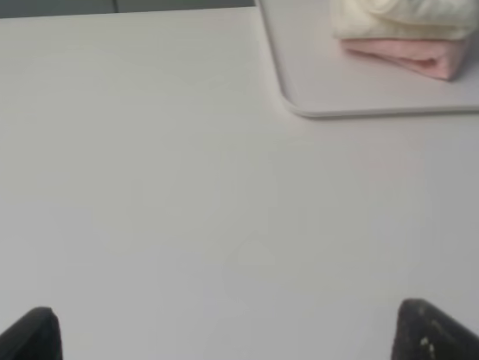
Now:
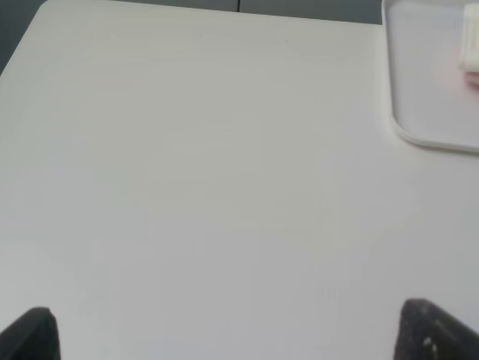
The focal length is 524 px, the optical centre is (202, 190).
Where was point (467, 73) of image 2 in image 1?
[343, 41]
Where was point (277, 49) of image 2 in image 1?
[161, 46]
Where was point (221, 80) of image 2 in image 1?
[110, 86]
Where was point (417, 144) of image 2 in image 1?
[309, 117]
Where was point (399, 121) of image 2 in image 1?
[288, 98]
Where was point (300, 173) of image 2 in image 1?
[205, 166]
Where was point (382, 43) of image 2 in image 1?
[260, 25]
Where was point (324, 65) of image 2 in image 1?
[209, 55]
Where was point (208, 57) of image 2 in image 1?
[93, 65]
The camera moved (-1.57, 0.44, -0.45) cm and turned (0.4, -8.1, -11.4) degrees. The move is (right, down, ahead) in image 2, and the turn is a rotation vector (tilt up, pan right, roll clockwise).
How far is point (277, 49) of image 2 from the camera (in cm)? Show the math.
Same point in image 1: (161, 46)
Lens distortion: small
With the camera's turn undone = (161, 46) rotated by (-0.4, 8.1, 11.4) degrees = (264, 52)
Shift in x = 264 − 277 = -13 px
Pixels from centre = 264 − 202 = 62 px
Depth = (focal length × move right − pixels from centre × move ahead) / shift = (524 × (-1.57) − 62 × (-0.45)) / (-13) = (-822.68 − (-27.9)) / (-13) = -794.78 / (-13) = 61.1 cm
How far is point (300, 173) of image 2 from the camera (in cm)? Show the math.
Same point in image 1: (205, 166)
Lens distortion: small
With the camera's turn undone = (205, 166) rotated by (-0.4, 8.1, 11.4) degrees = (284, 178)
Shift in x = 284 − 300 = -16 px
Pixels from centre = 284 − 202 = 82 px
Depth = (focal length × move right − pixels from centre × move ahead) / shift = (524 × (-1.57) − 82 × (-0.45)) / (-16) = (-822.68 − (-36.9)) / (-16) = -785.78 / (-16) = 49.1 cm
